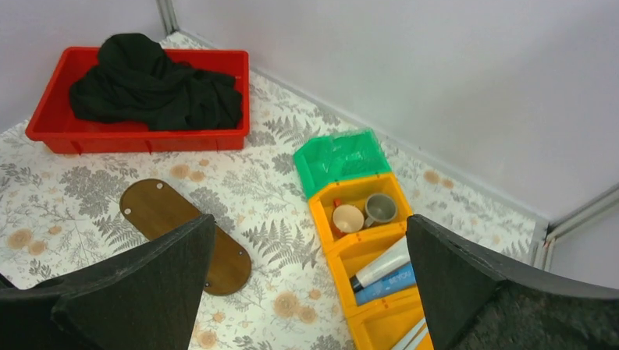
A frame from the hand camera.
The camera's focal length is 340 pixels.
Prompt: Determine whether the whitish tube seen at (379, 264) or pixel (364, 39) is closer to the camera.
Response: the whitish tube seen at (379, 264)

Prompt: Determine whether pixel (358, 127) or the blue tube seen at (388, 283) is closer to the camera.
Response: the blue tube seen at (388, 283)

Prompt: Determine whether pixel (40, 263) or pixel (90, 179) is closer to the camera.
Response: pixel (40, 263)

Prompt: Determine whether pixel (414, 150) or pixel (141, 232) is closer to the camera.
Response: pixel (141, 232)

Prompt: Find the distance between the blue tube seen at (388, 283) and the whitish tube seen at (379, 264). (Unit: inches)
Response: 1.4 in

